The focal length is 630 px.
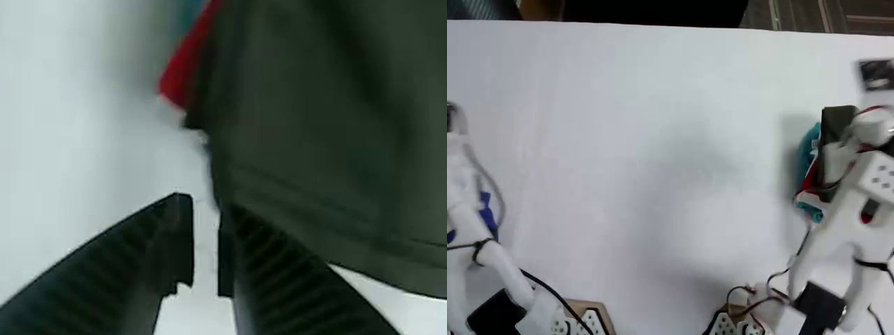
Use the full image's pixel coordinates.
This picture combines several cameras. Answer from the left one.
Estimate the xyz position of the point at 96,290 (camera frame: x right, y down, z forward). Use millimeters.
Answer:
(-21, 20, 104)

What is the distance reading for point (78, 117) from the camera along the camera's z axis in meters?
0.26

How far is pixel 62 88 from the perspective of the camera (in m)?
0.26

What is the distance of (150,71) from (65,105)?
3.7 cm

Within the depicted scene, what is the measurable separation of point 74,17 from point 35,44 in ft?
0.06

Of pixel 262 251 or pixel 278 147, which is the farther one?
pixel 278 147

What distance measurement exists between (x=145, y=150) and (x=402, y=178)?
11.5cm

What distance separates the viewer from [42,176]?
260 millimetres

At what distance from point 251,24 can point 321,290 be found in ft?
0.33

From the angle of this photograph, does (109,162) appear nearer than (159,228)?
No

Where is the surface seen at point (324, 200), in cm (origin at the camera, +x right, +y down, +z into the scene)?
(3.0, 1.0, 18.9)

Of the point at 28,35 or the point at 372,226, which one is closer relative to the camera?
the point at 372,226

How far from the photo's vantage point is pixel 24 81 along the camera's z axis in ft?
0.83

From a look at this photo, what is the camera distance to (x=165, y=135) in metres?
0.26

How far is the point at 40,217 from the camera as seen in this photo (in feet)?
0.86

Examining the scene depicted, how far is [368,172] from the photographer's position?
0.19 metres

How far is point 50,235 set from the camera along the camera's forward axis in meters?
0.27
